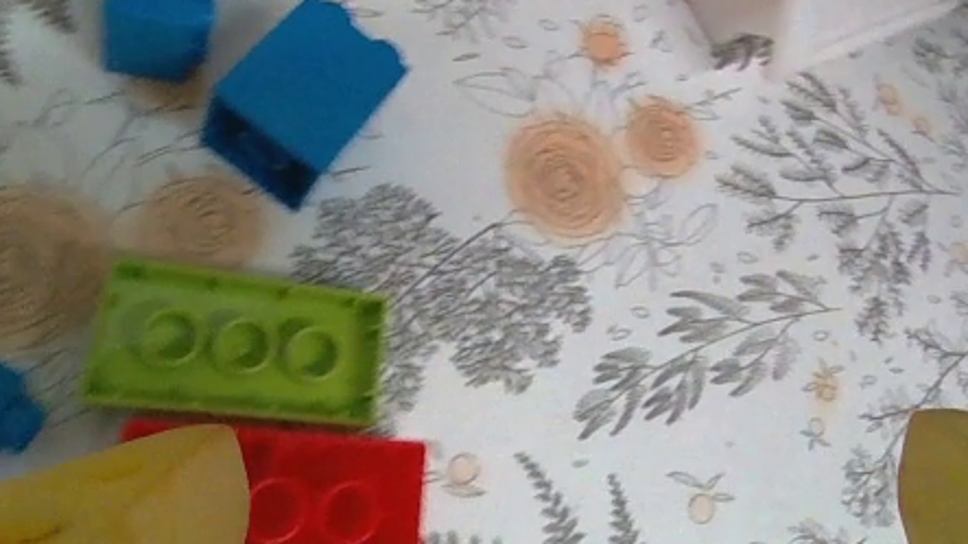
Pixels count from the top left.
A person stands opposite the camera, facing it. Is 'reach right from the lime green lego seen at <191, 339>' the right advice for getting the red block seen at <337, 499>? No.
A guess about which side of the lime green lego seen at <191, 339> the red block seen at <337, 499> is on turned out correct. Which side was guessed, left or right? Right.
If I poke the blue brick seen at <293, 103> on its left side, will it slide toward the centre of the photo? Yes.
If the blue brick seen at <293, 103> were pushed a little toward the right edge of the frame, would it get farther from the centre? No.
